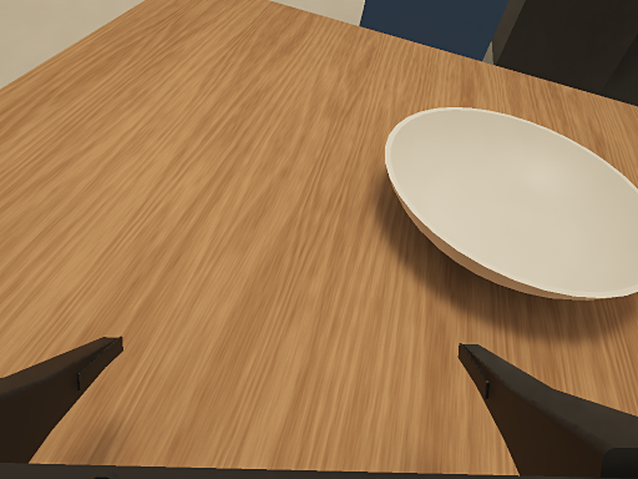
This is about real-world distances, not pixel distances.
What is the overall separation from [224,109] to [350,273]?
145 mm

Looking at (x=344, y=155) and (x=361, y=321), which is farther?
(x=344, y=155)

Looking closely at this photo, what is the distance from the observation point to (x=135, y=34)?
35.3cm

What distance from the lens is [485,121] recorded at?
0.300m

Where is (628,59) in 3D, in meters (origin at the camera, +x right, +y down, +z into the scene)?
(0.943, -0.548, 1.488)

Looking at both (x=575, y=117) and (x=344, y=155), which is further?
(x=575, y=117)

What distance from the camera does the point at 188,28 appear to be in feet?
1.235

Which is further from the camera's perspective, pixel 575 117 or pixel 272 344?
pixel 575 117

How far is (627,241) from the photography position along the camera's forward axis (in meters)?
0.252

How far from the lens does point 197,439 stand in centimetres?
16.1

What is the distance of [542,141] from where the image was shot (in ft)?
0.979

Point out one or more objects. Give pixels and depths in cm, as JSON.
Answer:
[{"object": "bowl", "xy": [517, 202], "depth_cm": 28.6}]

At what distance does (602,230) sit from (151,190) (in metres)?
0.239

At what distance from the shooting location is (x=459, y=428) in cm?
18.2

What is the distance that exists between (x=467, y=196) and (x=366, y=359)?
0.428 feet

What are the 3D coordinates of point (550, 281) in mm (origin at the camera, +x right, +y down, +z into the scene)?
(114, 21, 240)

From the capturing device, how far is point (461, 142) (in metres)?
0.298

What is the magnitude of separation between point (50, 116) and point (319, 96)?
16.7cm
